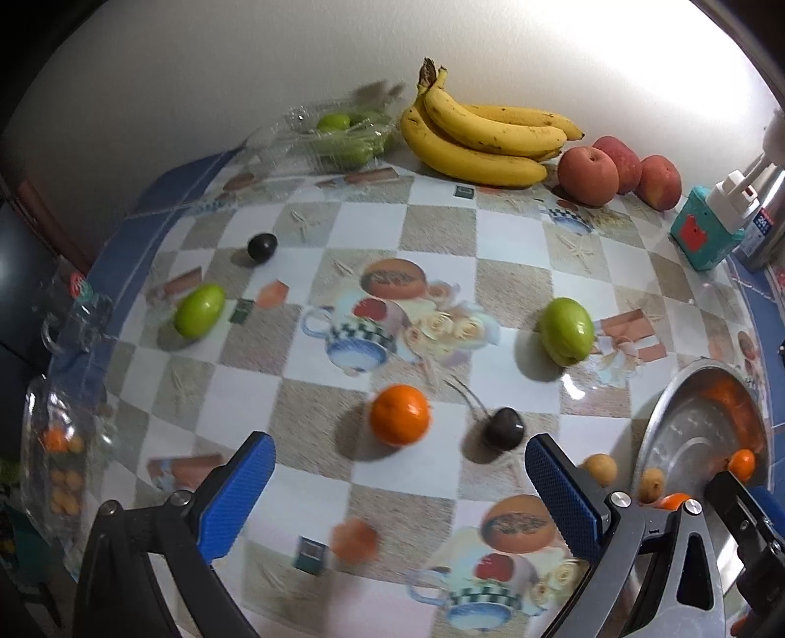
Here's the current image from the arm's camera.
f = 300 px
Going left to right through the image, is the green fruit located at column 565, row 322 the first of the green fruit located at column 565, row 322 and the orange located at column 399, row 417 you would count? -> No
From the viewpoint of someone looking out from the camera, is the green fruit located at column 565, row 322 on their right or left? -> Right
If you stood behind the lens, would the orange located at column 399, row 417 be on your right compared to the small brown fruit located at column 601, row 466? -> No
